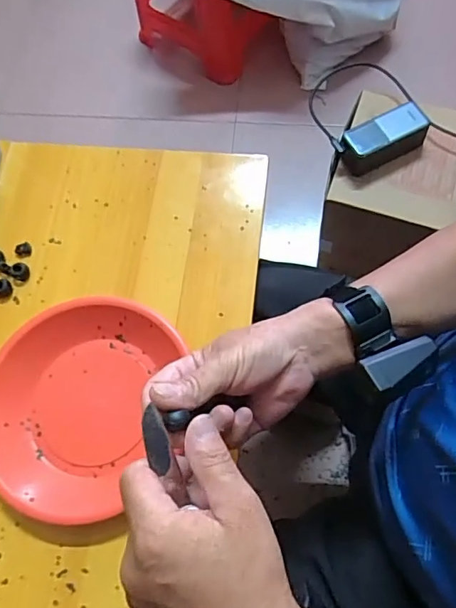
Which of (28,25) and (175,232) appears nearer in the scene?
(175,232)

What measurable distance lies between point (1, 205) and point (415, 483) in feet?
1.66

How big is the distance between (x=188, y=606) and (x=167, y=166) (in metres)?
0.43

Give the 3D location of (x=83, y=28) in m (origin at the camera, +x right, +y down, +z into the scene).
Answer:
(-0.416, -0.814, 1.492)

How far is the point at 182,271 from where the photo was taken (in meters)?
0.52

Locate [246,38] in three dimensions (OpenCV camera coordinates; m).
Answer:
(0.044, -0.580, 1.060)

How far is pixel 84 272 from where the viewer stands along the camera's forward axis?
0.54 metres

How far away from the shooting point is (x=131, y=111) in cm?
117.3

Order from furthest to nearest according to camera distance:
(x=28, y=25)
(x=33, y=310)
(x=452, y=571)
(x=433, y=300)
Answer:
(x=28, y=25), (x=33, y=310), (x=433, y=300), (x=452, y=571)

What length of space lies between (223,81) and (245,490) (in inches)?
43.66

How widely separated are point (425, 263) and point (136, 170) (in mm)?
341

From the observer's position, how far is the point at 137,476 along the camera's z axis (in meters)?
0.30

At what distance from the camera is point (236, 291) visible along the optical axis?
0.51 metres

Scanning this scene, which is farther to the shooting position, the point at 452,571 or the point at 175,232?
the point at 175,232

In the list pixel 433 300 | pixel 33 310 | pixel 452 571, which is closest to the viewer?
pixel 452 571

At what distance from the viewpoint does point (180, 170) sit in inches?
22.00

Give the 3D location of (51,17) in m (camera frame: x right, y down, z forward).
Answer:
(-0.490, -0.814, 1.448)

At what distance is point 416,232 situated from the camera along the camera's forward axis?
0.70 meters

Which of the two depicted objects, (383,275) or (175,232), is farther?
(175,232)

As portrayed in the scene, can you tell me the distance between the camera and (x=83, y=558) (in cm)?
44.7

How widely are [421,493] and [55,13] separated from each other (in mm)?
1585

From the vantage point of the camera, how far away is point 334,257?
88.3 cm

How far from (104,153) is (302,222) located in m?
0.59
